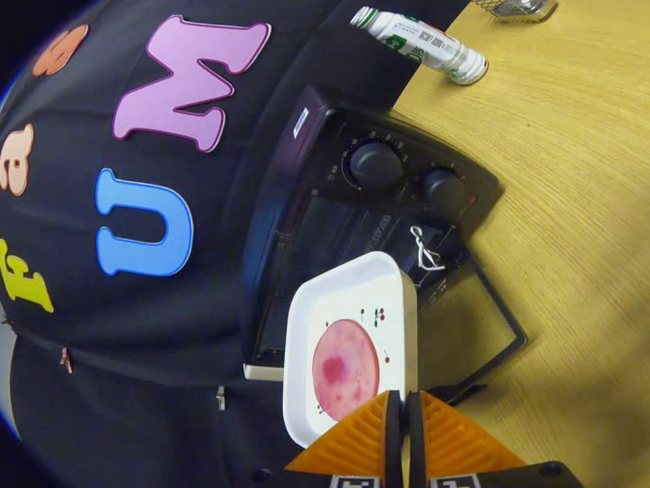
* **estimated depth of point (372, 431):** 99 millimetres
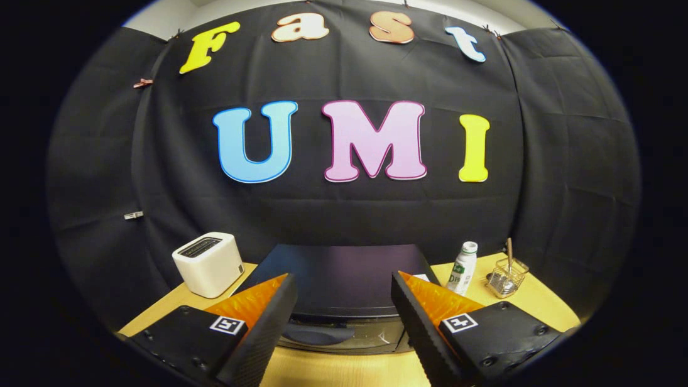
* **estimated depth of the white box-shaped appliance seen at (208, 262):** 419 millimetres
